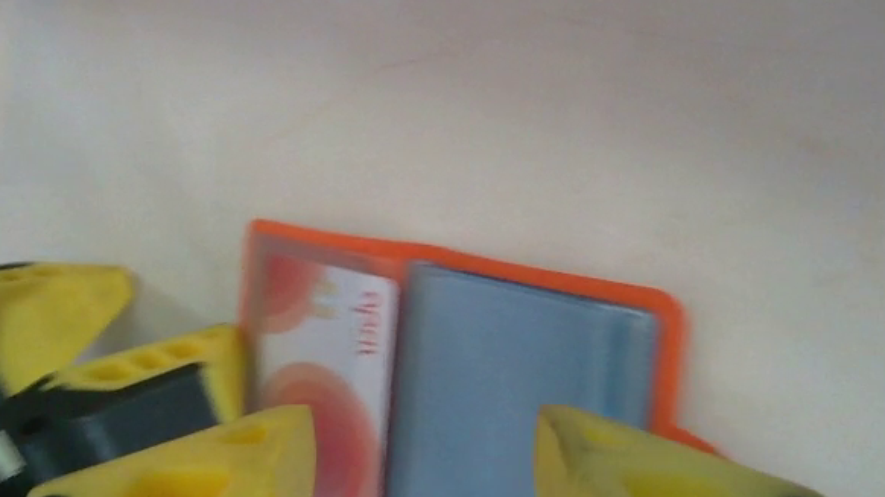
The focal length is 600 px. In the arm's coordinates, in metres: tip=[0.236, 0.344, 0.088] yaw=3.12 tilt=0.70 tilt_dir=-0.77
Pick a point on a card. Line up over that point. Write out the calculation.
Card: at (333, 374)
Going straight down, the gripper lands at: (562, 355)
Gap right in the picture ≈ -0.071 m
Gap up in the picture ≈ -0.014 m
Picture right, in the arm's axes = (cos(yaw), sin(yaw)) = (cos(3.12), sin(3.12)) = (-1.000, 0.022)
Picture up, in the arm's axes = (-sin(yaw), cos(yaw)) = (-0.022, -1.000)
Move = gap right × picture right + gap up × picture up = -0.071 × (-1.000, 0.022) + (-0.014) × (-0.022, -1.000) = (0.071, 0.012) m
Target = tip + move = (0.236, 0.344) + (0.071, 0.012) = (0.307, 0.356) m
Length of the move = √(0.071² + 0.012²) = 0.072 m
Lined up already (within 0.02 m)? 0.072 ≥ 0.02, so no
